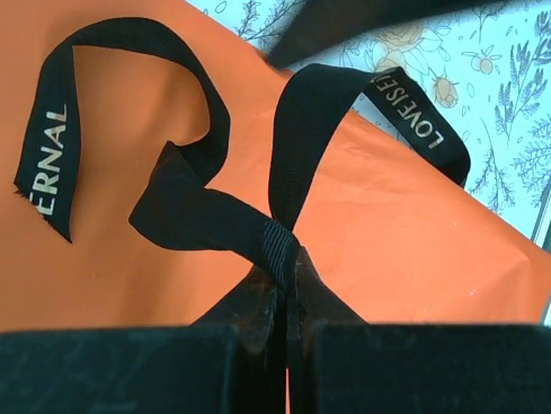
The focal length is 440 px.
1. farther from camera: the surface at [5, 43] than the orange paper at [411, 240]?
no
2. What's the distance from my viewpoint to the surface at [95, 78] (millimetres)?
191 mm
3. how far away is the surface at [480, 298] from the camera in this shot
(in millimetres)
239 mm
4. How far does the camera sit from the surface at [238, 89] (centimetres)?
21.1 cm
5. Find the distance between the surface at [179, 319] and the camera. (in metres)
0.204 m
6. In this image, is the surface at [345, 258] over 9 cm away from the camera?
yes
